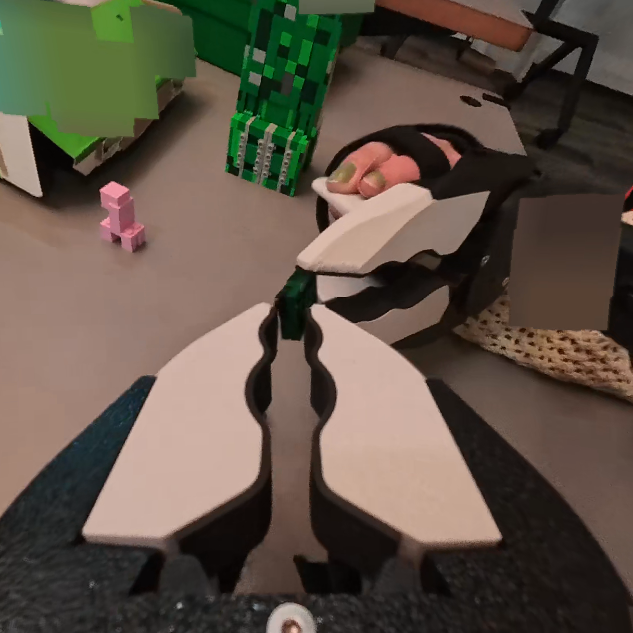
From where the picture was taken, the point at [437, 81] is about 707 millimeters away.
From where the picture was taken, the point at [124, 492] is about 66 millimeters away.
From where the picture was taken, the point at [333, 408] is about 87 millimeters away.
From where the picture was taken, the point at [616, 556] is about 236 millimeters away.
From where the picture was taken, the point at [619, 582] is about 60 millimeters away.
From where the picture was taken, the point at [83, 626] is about 46 millimeters away.
